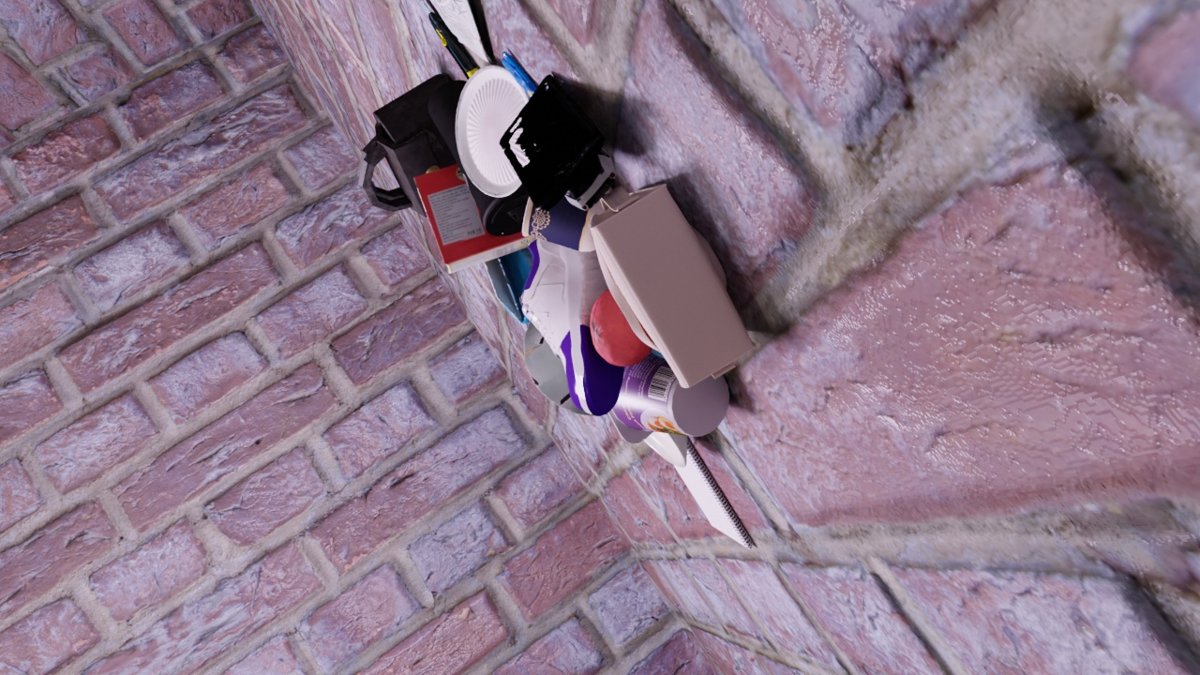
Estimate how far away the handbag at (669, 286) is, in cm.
86.2
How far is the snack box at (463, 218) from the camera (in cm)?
121.3
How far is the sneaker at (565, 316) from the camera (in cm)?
101.6
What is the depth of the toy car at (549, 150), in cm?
85.6
